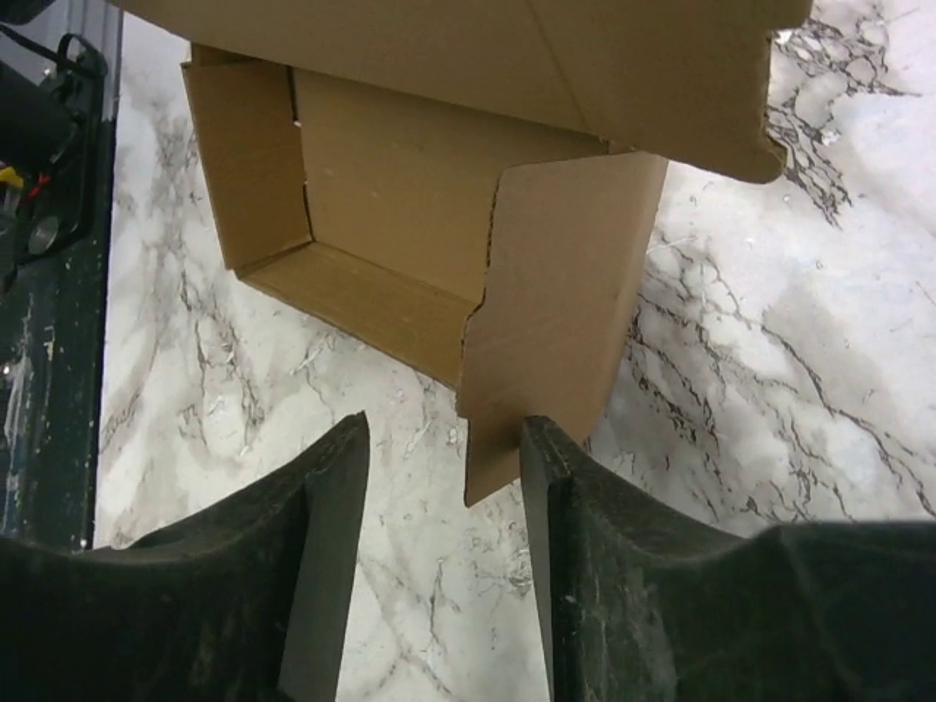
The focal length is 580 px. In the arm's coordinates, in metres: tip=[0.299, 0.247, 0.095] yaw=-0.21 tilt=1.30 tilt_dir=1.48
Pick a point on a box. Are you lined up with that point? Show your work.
Box: at (454, 160)
Where the gripper would land if it went straight down: (533, 477)
Error right in the picture ~ -0.002 m
Error up in the picture ~ 0.097 m
Picture right, in the arm's axes = (cos(yaw), sin(yaw)) = (cos(-0.21), sin(-0.21)) = (0.978, -0.208)
Picture up, in the arm's axes = (-sin(yaw), cos(yaw)) = (0.208, 0.978)
Move = error right * picture right + error up * picture up = -0.002 * (0.978, -0.208) + 0.097 * (0.208, 0.978) = (0.018, 0.095) m
New position = tip + move = (0.299, 0.247) + (0.018, 0.095) = (0.317, 0.342) m
Length of the move = sqrt(0.018**2 + 0.095**2) = 0.097 m
Lined up (within 0.02 m)? 0.097 >= 0.02, so no
